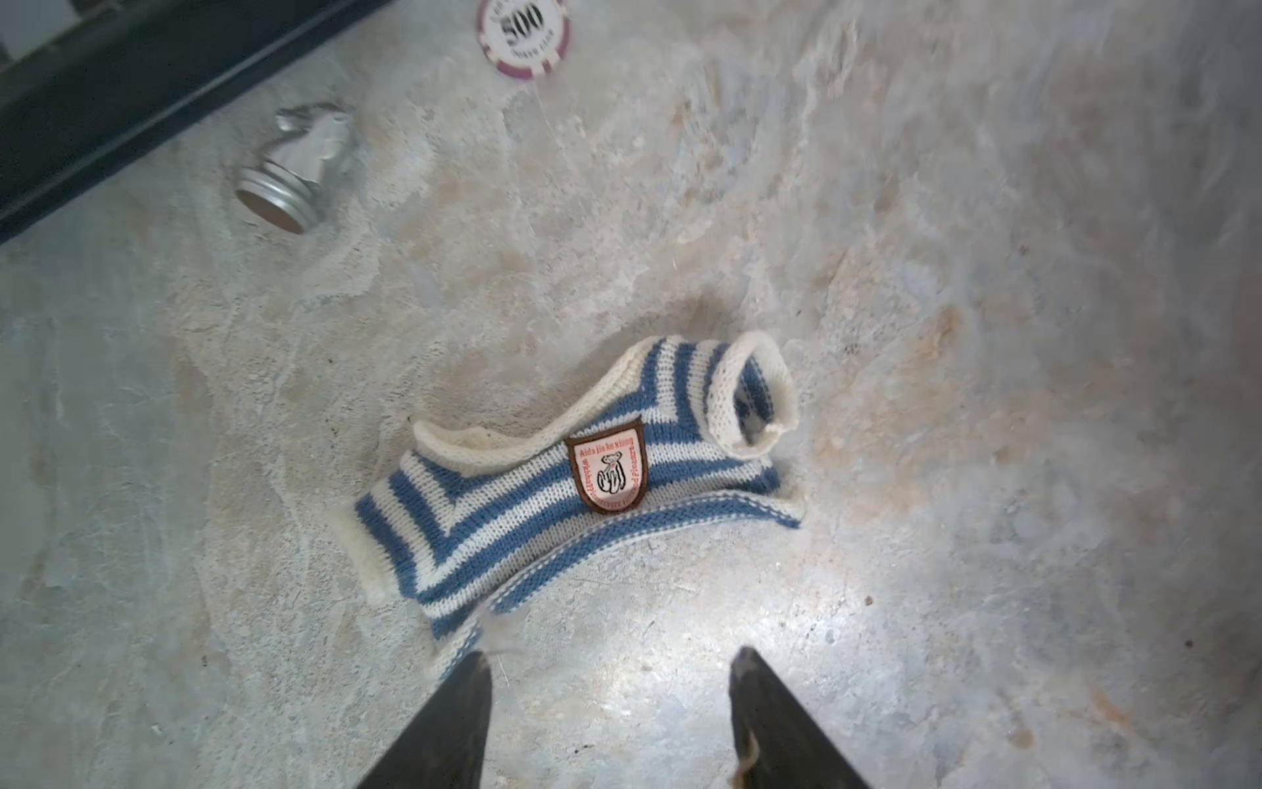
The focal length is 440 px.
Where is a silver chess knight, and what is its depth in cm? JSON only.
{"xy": [296, 171], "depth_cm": 17.7}
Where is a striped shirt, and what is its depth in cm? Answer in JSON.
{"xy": [520, 505], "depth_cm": 18.7}
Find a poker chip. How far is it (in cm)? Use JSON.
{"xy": [523, 33], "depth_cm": 19.3}
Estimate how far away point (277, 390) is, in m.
0.20
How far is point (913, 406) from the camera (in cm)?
20.2
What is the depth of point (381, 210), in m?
0.20
